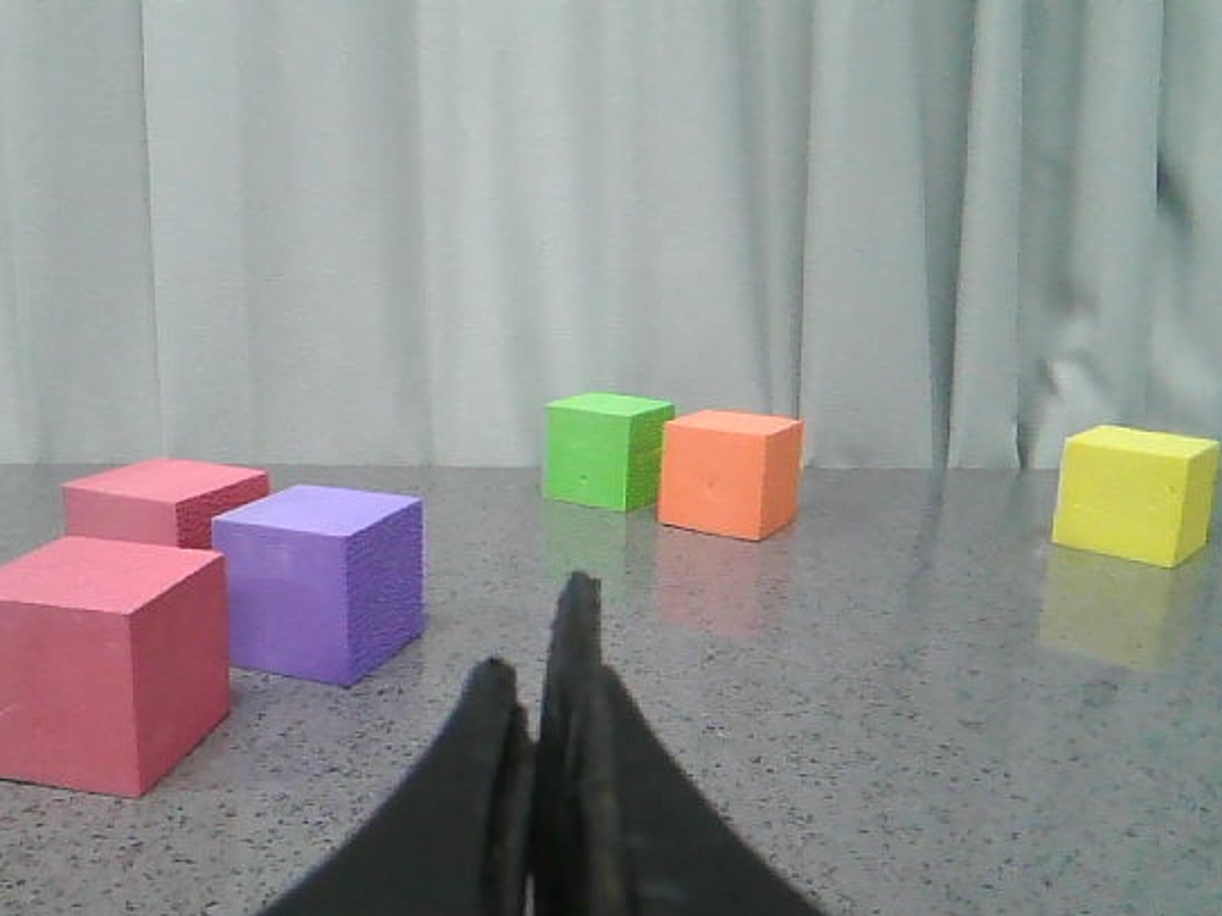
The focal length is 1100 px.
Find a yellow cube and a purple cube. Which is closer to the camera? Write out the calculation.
Yellow cube: pixel (1135, 494), depth ≈ 58.5 cm
Purple cube: pixel (322, 581), depth ≈ 41.1 cm
Comparison: 41.1 < 58.5
Answer: purple cube
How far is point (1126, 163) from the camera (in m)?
0.75
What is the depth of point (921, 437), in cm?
78.9
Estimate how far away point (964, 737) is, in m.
0.39
